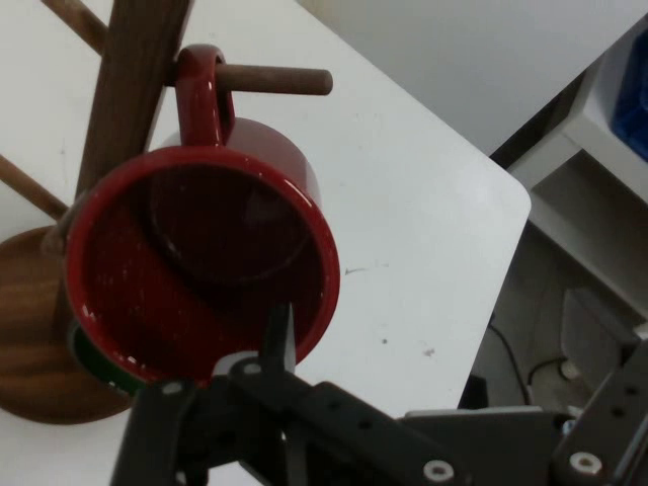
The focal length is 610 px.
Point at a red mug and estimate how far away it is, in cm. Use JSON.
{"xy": [204, 233], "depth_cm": 30.8}
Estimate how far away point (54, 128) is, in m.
0.496
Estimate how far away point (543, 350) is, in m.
1.418
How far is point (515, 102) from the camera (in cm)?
111.6
